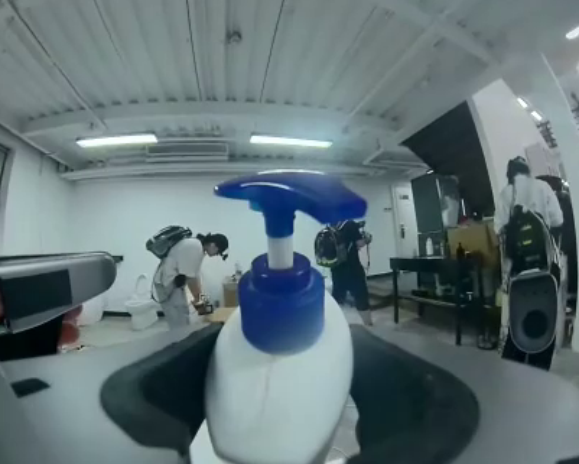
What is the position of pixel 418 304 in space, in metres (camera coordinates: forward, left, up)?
(2.677, -1.767, -1.014)

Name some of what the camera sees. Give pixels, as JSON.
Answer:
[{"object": "bottle", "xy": [279, 402]}]

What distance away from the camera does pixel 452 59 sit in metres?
1.51

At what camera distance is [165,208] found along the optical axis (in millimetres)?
3283

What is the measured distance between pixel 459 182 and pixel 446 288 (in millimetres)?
1921

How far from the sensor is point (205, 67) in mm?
1651

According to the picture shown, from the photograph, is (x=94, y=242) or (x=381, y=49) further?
(x=94, y=242)

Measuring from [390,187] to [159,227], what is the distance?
180.22 inches

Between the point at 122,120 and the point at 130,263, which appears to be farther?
the point at 130,263

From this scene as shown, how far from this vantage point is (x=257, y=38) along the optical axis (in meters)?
1.41

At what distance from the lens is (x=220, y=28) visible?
125.6 cm

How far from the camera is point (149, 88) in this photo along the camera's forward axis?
69.89 inches

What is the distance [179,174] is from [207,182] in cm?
50.4

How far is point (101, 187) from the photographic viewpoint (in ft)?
9.86

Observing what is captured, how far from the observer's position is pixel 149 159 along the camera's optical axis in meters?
2.83

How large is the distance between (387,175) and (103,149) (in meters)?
5.42

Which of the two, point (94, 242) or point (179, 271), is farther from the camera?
point (94, 242)

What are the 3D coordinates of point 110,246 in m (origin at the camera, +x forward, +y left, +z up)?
(2.997, 2.960, -0.273)
